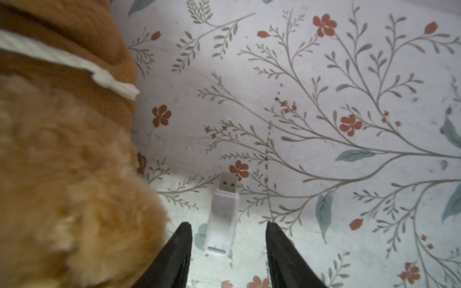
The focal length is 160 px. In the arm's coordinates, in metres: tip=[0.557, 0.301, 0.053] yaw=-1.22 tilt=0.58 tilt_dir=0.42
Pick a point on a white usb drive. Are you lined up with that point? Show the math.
White usb drive: at (223, 216)
Spot straight below the gripper: (231, 217)
Offset right in the picture ~ -0.005 m
Offset up in the picture ~ 0.000 m
Picture right, in the arm's axes = (cos(yaw), sin(yaw)) = (cos(-1.22), sin(-1.22)) = (0.344, -0.939)
Picture up, in the arm's axes = (-sin(yaw), cos(yaw)) = (0.939, 0.344)
Move = offset right * picture right + offset up * picture up = -0.005 * (0.344, -0.939) + 0.000 * (0.939, 0.344) = (-0.002, 0.005) m
Goal = tip + move = (0.557, 0.301) + (-0.002, 0.005) = (0.555, 0.306) m
Length of the move = sqrt((-0.002)**2 + 0.005**2) = 0.005 m
Lined up (within 0.02 m)? 0.005 < 0.02, so yes
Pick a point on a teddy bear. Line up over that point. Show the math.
Teddy bear: at (63, 174)
Spot straight below the gripper: (231, 217)
Offset right in the picture ~ -0.050 m
Offset up in the picture ~ 0.034 m
Picture right, in the arm's axes = (cos(yaw), sin(yaw)) = (cos(-1.22), sin(-1.22)) = (0.344, -0.939)
Picture up, in the arm's axes = (-sin(yaw), cos(yaw)) = (0.939, 0.344)
Move = offset right * picture right + offset up * picture up = -0.050 * (0.344, -0.939) + 0.034 * (0.939, 0.344) = (0.015, 0.059) m
Goal = tip + move = (0.557, 0.301) + (0.015, 0.059) = (0.572, 0.360) m
Length of the move = sqrt(0.015**2 + 0.059**2) = 0.061 m
Lined up to begin with (within 0.02 m)? 0.061 >= 0.02, so no
